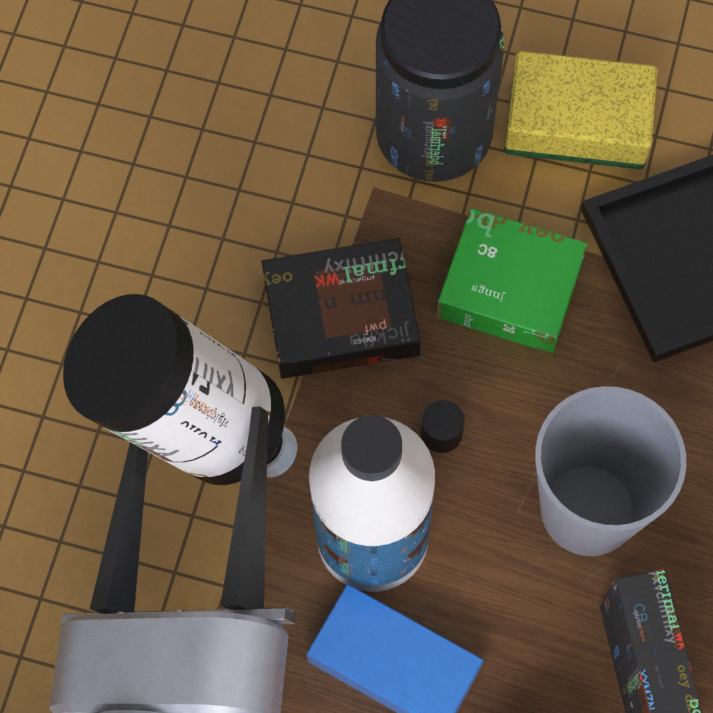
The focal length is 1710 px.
| the box at (511, 280) camera distance (inches) | 40.6 |
| viewer distance to the sponge at (581, 110) (inches) | 42.0 |
| the cup at (606, 468) distance from viewpoint (inches) | 39.8 |
